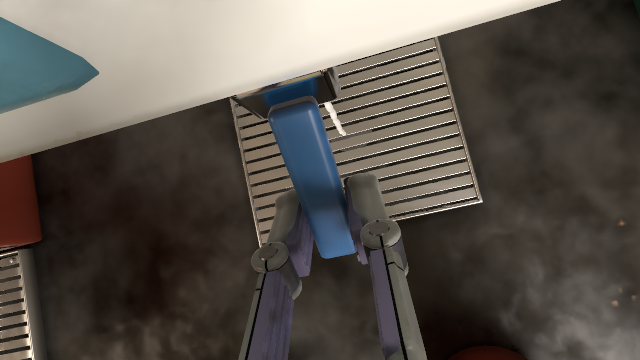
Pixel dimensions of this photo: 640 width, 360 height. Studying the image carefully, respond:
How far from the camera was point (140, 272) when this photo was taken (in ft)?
1.395

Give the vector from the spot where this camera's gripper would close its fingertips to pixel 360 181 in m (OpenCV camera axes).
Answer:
(0.012, -0.015, 0.001)

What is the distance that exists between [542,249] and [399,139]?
182 mm

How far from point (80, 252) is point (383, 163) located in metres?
0.396

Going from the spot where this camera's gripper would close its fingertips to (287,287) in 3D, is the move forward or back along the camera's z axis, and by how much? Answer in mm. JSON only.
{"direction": "back", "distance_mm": 26}

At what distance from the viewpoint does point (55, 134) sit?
69 mm

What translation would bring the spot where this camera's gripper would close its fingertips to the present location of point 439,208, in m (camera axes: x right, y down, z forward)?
(0.119, 0.014, 0.226)

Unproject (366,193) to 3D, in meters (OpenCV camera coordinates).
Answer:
(0.016, 0.005, 0.122)

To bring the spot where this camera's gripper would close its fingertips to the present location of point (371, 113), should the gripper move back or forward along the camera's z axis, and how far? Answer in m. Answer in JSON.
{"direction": "forward", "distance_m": 0.245}

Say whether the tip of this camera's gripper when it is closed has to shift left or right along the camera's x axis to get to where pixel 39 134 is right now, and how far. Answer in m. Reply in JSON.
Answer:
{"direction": "left", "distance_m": 0.058}

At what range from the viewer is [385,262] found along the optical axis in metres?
0.091

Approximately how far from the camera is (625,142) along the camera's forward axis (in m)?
0.345

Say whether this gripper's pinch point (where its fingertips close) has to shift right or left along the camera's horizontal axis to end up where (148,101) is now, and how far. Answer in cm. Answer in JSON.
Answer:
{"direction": "left", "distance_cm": 3.5}

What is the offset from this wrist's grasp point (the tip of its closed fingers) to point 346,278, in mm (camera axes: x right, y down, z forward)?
(26, 94, 254)

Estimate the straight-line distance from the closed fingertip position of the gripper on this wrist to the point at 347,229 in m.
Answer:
0.007

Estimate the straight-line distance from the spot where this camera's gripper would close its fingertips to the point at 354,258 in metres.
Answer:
0.266

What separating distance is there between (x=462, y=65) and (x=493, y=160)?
10.8 cm

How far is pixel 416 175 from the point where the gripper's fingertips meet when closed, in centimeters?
25.3

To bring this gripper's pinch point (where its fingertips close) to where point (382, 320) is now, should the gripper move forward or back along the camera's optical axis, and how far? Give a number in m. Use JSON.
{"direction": "back", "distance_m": 0.053}

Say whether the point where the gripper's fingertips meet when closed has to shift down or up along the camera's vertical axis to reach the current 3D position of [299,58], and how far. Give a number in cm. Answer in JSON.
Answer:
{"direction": "up", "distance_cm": 3.6}
